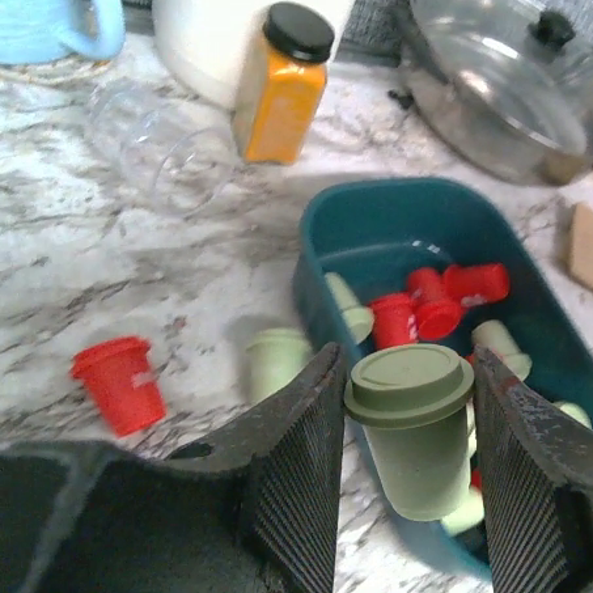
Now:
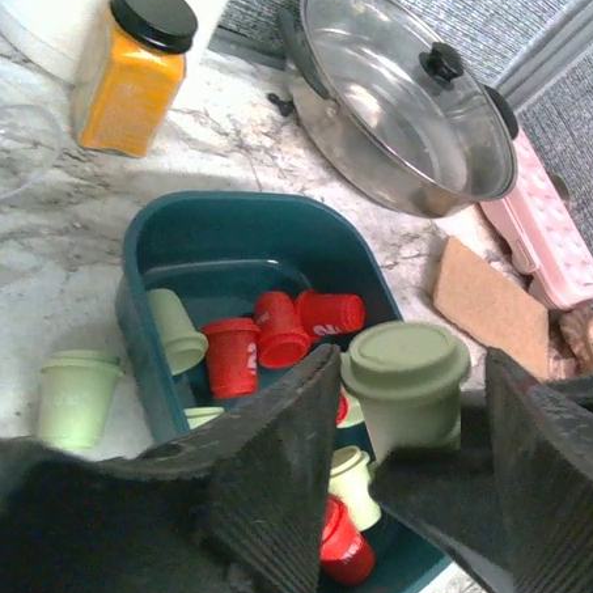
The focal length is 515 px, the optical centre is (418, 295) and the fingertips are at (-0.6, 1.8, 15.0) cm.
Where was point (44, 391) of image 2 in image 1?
[252, 365]
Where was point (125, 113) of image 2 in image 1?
[279, 125]
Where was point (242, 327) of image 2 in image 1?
[401, 302]
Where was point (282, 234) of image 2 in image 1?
[423, 217]
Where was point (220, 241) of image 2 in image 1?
[372, 228]
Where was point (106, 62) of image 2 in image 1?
[264, 81]
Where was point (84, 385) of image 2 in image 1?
[281, 358]
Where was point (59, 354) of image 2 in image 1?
[259, 333]
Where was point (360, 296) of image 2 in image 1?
[503, 266]
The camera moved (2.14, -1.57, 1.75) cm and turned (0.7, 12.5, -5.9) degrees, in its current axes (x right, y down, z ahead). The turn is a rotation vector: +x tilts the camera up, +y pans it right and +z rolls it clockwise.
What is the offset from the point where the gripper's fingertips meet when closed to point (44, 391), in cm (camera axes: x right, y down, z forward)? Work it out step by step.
Same point in image 1: (252, 365)
Lens distortion: too large to triangulate
Estimated depth ≈ 23.7 cm
Right of the camera ≈ -17.5 cm
Down from the camera ≈ 4.5 cm
From the fingertips = (right, down, depth) − fingertips = (-17.5, 4.5, 23.7) − (-0.6, 1.8, 15.0) = (-16.9, 2.7, 8.7) cm
Between the fingers? no
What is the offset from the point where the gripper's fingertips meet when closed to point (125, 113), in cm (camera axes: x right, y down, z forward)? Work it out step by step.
Same point in image 1: (279, 125)
Lens distortion: too large to triangulate
Estimated depth ≈ 31.0 cm
Right of the camera ≈ -17.9 cm
Down from the camera ≈ -11.1 cm
From the fingertips = (right, down, depth) − fingertips = (-17.9, -11.1, 31.0) − (-0.6, 1.8, 15.0) = (-17.3, -12.9, 16.0) cm
Between the fingers? no
